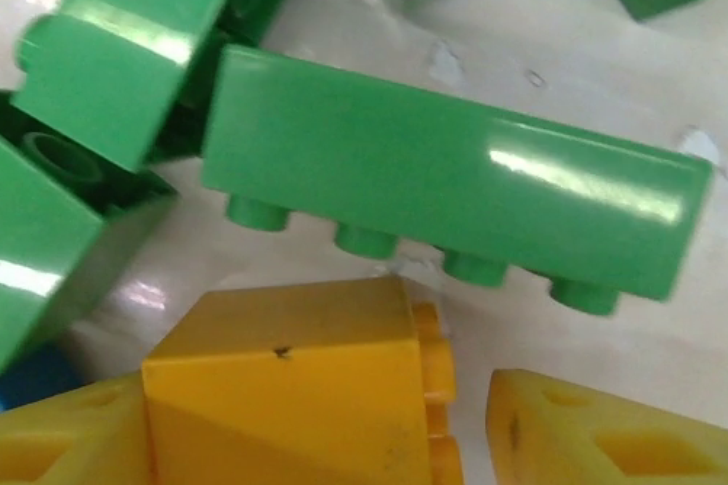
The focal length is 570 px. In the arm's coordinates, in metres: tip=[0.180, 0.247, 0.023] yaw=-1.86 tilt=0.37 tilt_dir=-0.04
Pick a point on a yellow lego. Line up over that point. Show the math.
Yellow lego: at (297, 400)
Spot straight below the gripper: (332, 397)
Offset right in the picture ≈ -0.003 m
Offset up in the picture ≈ 0.007 m
Picture right, in the arm's axes = (cos(yaw), sin(yaw)) = (cos(-1.86), sin(-1.86)) = (-0.285, -0.958)
Picture up, in the arm's axes = (-sin(yaw), cos(yaw)) = (0.958, -0.285)
Move = offset right × picture right + offset up × picture up = -0.003 × (-0.285, -0.958) + 0.007 × (0.958, -0.285) = (0.008, 0.001) m
New position = tip + move = (0.180, 0.247) + (0.008, 0.001) = (0.188, 0.248) m
Distance to move = √(0.008² + 0.001²) = 0.008 m
Lined up already (within 0.02 m)? 0.008 < 0.02, so yes
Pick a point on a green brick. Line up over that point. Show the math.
Green brick: at (504, 189)
Spot straight below the gripper: (332, 397)
Offset right in the picture ≈ 0.023 m
Offset up in the picture ≈ 0.036 m
Picture right, in the arm's axes = (cos(yaw), sin(yaw)) = (cos(-1.86), sin(-1.86)) = (-0.285, -0.958)
Picture up, in the arm's axes = (-sin(yaw), cos(yaw)) = (0.958, -0.285)
Move = offset right × picture right + offset up × picture up = 0.023 × (-0.285, -0.958) + 0.036 × (0.958, -0.285) = (0.028, -0.032) m
New position = tip + move = (0.180, 0.247) + (0.028, -0.032) = (0.208, 0.215) m
Distance to move = √(0.028² + (-0.032)²) = 0.043 m
Lined up already (within 0.02 m)? 0.043 ≥ 0.02, so no
